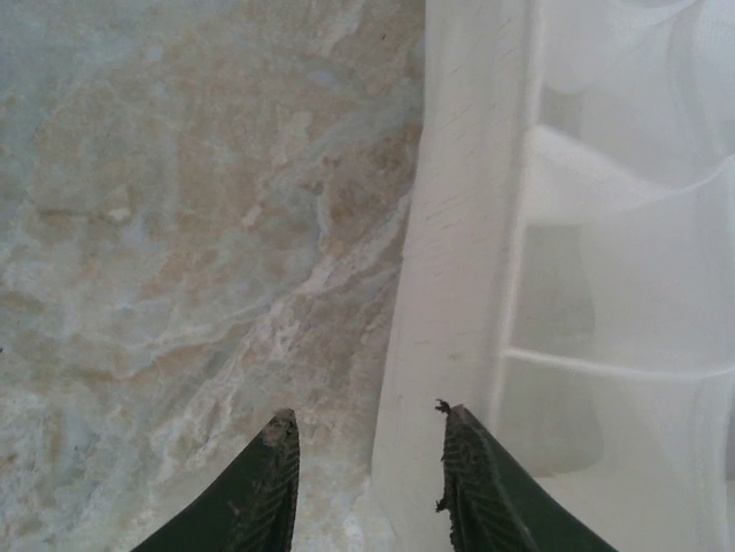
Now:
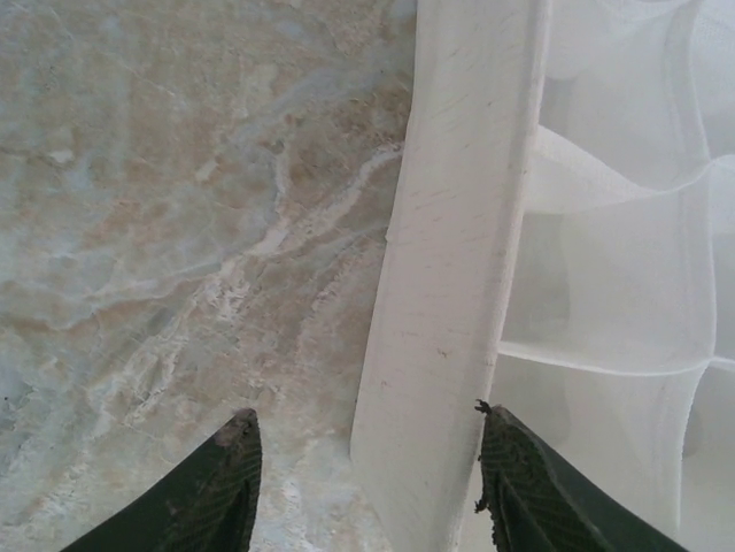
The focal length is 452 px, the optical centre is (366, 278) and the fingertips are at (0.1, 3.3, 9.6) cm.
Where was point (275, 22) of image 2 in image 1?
[307, 72]
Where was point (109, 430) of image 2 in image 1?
[172, 475]
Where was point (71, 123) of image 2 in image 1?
[127, 183]
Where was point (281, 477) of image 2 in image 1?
[341, 515]
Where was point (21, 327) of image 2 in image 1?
[88, 378]
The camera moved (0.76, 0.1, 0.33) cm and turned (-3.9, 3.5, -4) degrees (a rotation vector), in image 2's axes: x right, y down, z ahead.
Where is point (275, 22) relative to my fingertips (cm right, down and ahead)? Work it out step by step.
In image 1: (307, 72)
Lens distortion: small, but the shift is too small to rely on once the turn is undone
Depth by eye ≈ 19.6 cm
Right of the camera = (x - centre x) × depth / focal length = (275 - 366) × 19.6 / 452 = -3.9 cm
Down from the camera = (y - centre y) × depth / focal length = (22 - 278) × 19.6 / 452 = -11.1 cm
Offset = (right, down, depth) - fingertips = (-3.9, -11.1, 19.6) - (0.1, 3.3, 9.6) = (-4.0, -14.4, 10.0) cm
Between the fingers? no
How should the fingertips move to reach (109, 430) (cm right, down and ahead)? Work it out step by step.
In image 1: (172, 475)
Lens distortion: small
Without the rotation = (172, 475) rotated by (3.9, -3.5, 4) degrees = (132, 430)
Parallax in x = 132 - 109 = 23 px
Pixels from centre = 132 - 366 = -234 px
Depth = (focal length × move right - pixels from centre × move ahead) / parallax = (452 × 0.76 - (-234) × 0.33) / 23 = (343.52 - (-77.22)) / 23 = 420.74 / 23 = 18.3 cm
Right of the camera ≈ -10.5 cm
Down from the camera ≈ 6.3 cm
Offset = (right, down, depth) - fingertips = (-10.5, 6.3, 18.3) - (0.1, 3.3, 9.6) = (-10.6, 3.0, 8.7) cm
Between the fingers? no
